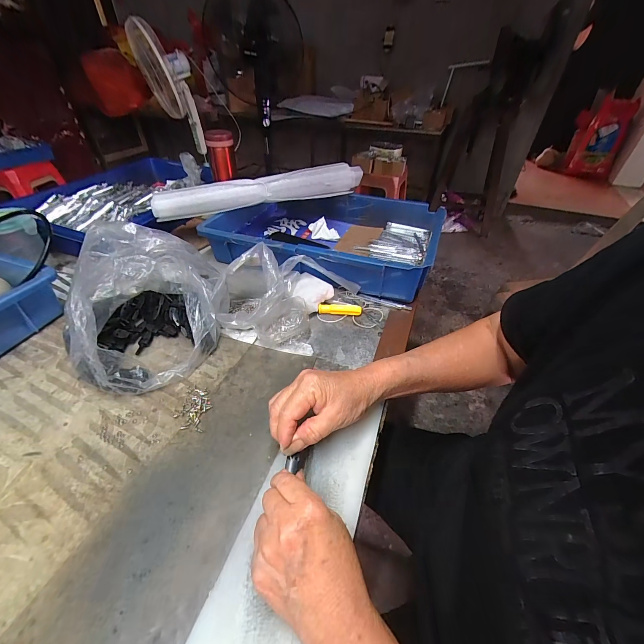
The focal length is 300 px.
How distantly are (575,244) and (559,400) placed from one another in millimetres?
2027

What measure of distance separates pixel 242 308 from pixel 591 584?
0.464 meters

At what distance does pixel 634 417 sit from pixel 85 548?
41.2cm

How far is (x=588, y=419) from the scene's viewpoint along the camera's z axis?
0.619 ft

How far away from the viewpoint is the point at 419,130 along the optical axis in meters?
1.439

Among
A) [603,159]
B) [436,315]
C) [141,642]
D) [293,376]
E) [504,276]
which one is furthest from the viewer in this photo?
[603,159]

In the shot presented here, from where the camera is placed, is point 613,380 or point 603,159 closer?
point 613,380

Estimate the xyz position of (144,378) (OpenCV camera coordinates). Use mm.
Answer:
(-218, 70, 370)

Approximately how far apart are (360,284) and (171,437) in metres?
0.356

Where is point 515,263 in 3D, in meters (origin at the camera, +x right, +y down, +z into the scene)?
(1.047, -0.316, 1.628)

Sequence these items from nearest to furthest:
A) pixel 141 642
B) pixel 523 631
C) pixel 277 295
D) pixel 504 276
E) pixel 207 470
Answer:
pixel 523 631 < pixel 141 642 < pixel 207 470 < pixel 277 295 < pixel 504 276

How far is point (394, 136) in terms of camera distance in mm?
1417

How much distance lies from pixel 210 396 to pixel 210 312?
11.4 cm

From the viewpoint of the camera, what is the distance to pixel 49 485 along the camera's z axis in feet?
0.968

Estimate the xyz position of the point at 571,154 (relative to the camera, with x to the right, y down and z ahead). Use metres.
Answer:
(1.734, -1.163, 2.091)

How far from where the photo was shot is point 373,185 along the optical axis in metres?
1.492

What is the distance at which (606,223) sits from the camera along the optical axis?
5.734ft

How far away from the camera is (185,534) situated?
268 mm

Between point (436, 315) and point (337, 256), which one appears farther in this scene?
point (436, 315)

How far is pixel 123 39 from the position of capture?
5.308 feet

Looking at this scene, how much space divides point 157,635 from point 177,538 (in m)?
0.060

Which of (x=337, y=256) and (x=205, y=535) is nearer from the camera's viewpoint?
(x=205, y=535)

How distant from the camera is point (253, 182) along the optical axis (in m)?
0.597
